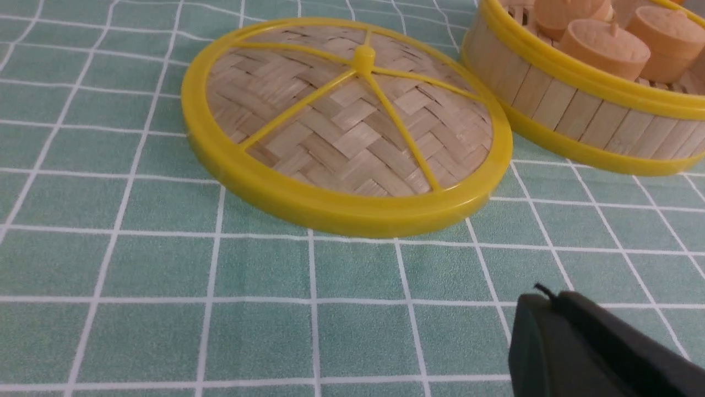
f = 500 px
Along the camera's viewing axis, the spot at 386,138 is 293 mm out.
The real-world distance between the spot at 306,230 and the spot at 386,138 is approximately 74 mm.
The 3D distance between the spot at 516,122 and the spot at 634,186 comes to 93 mm.
Measured from the camera, the spot at 306,230 is 266 mm away.
